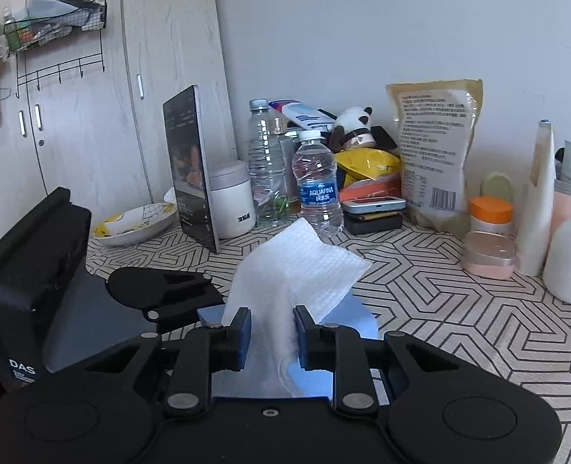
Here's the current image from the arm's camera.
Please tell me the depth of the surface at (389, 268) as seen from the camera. Maybe 0.314m.
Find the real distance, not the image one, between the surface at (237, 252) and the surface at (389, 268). Estimated: 0.198m.
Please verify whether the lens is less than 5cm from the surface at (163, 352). Nope.
